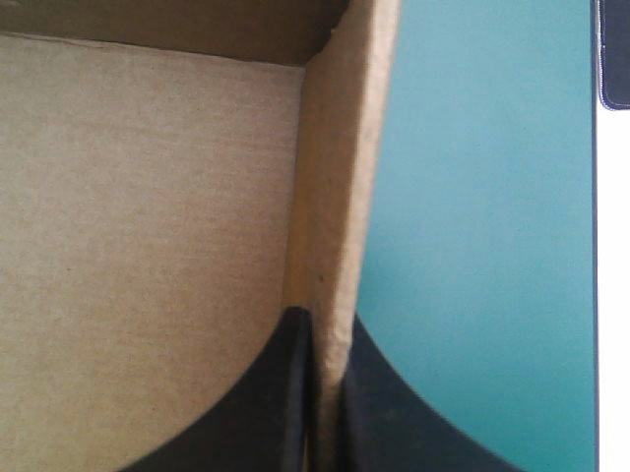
Query: Does the surface at (514, 275) lie farther from the camera than the tray floor @ (149, 197)? Return a boolean.
Result: True
Query: Compute the depth of the surface at (512, 375) in camera coordinates. Use meters. Digits only.
Result: 0.207
Query: How far away does the surface at (438, 234) sit from the point where this was shot in meters? Digits only.
Result: 0.203
Query: Would you say the surface at (554, 260) or the surface at (324, 449) is farther from the camera?
Result: surface at (554, 260)
Query: depth of the surface at (521, 57)
Use meters. Digits only.
Result: 0.203
Query: Depth of the surface at (407, 107) from the viewer in meters? Digits only.
Result: 0.201
Query: Tell me the distance between the surface at (521, 57) and the tray floor @ (149, 197). Use meters. Digits only.
Result: 0.159
